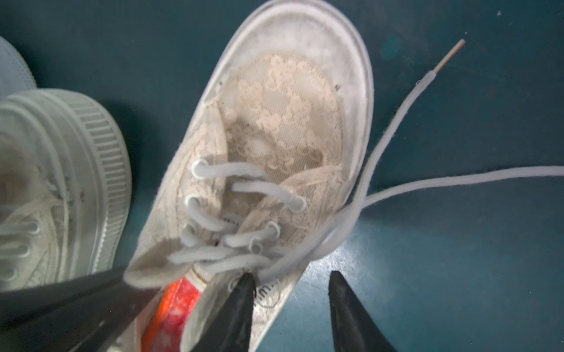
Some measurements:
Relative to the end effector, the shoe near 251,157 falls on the left.
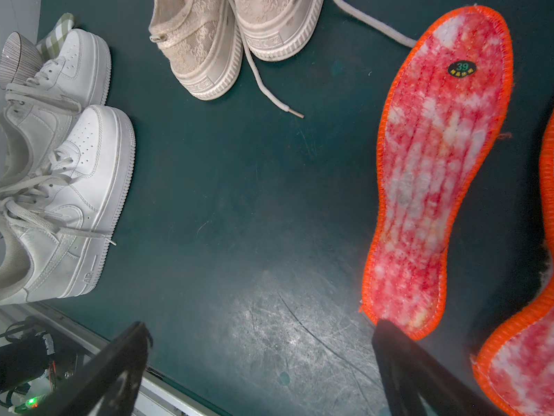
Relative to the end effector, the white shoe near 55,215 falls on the left.
